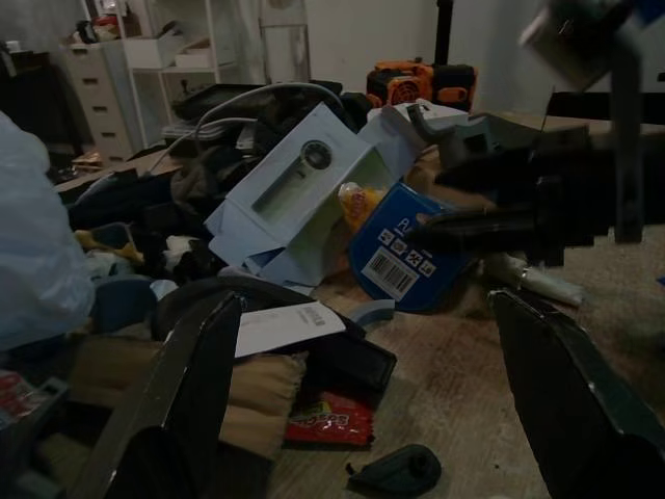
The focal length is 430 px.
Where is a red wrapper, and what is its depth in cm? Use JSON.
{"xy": [329, 420], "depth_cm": 21.0}
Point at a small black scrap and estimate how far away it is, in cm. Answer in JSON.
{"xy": [395, 470], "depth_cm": 18.9}
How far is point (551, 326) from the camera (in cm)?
8.2
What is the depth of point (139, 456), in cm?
6.5
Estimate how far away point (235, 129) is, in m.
0.523
